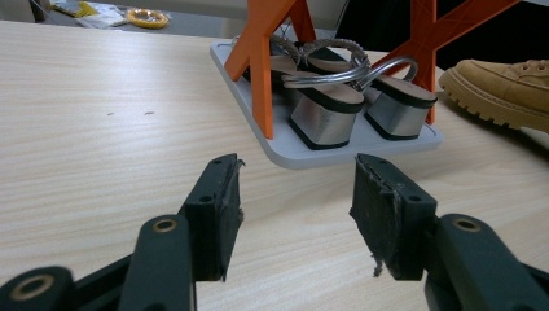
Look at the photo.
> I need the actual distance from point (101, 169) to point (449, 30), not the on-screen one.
386 mm
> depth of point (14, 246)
153 mm
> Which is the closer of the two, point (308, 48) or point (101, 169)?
point (101, 169)
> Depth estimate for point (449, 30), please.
326 mm
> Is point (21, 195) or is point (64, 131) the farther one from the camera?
point (64, 131)
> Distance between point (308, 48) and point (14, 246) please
355 mm
